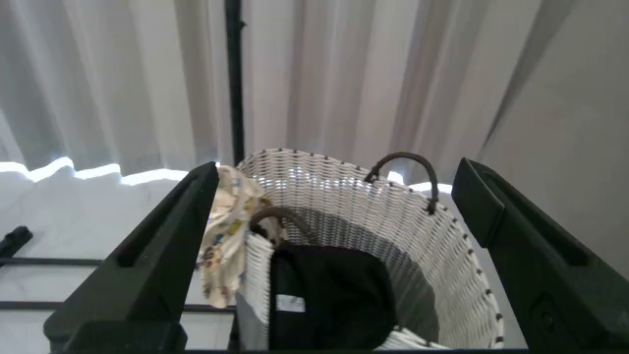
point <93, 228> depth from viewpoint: 40.6 in
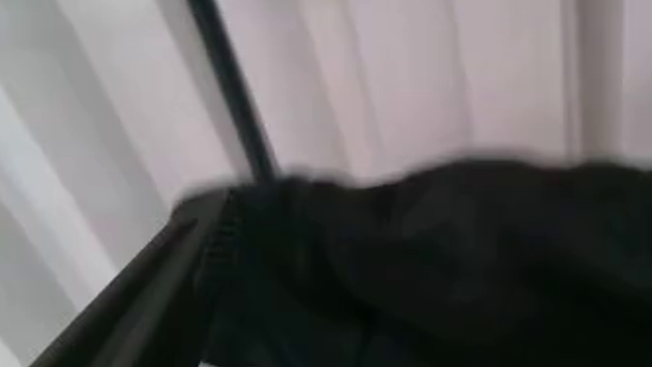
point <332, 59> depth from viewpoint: 45.7 in
